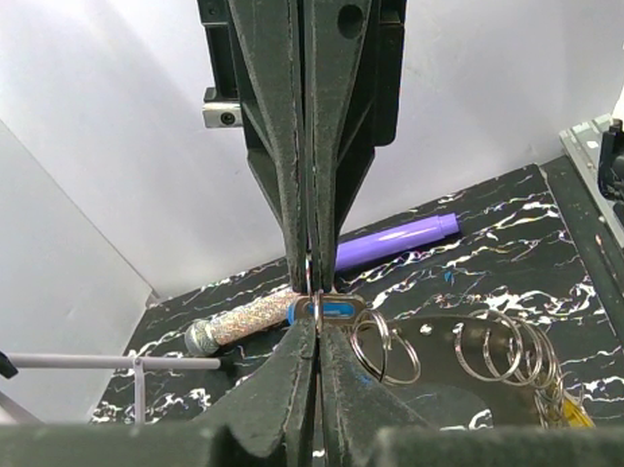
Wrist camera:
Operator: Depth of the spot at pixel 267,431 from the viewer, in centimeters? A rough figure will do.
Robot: ~7 centimeters
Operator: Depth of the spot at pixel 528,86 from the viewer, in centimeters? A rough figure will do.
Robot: ~69 centimeters
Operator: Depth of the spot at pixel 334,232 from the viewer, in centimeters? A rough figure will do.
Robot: ~17 centimeters
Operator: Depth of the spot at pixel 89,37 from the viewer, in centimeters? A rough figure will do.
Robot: ~72 centimeters
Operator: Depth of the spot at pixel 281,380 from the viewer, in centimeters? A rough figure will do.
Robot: ~10 centimeters
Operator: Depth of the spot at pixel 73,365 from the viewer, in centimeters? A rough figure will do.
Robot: ~51 centimeters
